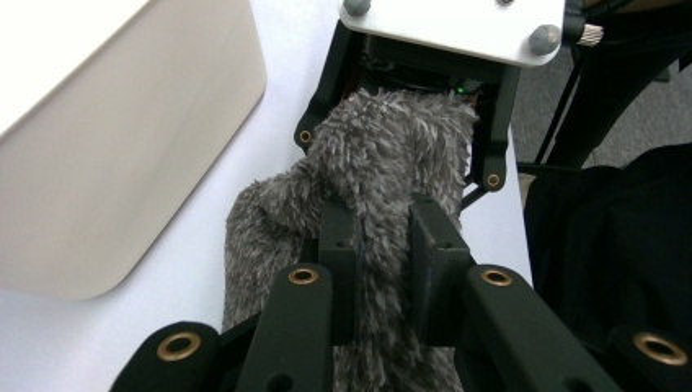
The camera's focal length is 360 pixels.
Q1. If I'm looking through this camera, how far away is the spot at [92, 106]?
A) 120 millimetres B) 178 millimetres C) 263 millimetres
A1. B) 178 millimetres

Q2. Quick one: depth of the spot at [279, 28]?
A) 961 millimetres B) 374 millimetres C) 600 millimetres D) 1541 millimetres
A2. B) 374 millimetres

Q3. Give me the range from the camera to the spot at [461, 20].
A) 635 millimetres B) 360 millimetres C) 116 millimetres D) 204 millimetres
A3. C) 116 millimetres

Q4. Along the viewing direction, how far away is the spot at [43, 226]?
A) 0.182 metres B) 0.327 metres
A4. A) 0.182 metres

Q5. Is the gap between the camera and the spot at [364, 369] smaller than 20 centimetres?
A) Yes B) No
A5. A) Yes

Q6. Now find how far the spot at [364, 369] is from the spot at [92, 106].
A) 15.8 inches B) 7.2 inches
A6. B) 7.2 inches

